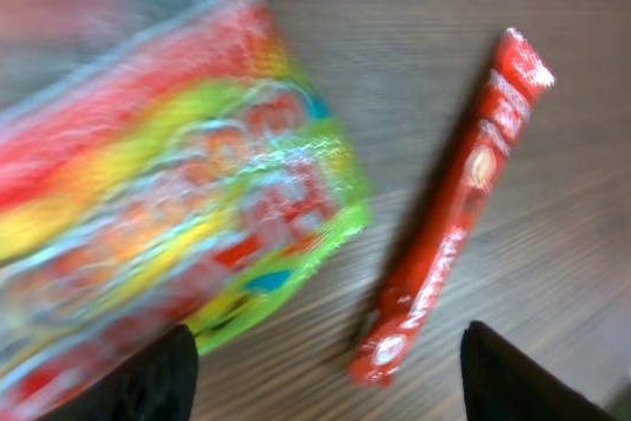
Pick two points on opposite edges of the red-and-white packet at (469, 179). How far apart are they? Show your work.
Physical size ≈ 15.5 cm
Edge pixels: (372, 385), (532, 49)
Size in the image = √((532 − 372)² + (385 − 49)²) = 372 px
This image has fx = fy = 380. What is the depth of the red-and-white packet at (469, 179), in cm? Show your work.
Depth = focal length × physical size ÷ size in the image = 380 × 15.5 ÷ 372 = 15.8 cm
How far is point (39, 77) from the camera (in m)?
0.080
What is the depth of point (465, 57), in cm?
14.5
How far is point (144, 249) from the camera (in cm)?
7.2
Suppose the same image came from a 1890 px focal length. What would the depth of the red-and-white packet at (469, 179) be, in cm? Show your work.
Depth = focal length × physical size ÷ size in the image = 1890 × 15.5 ÷ 372 = 78.8 cm
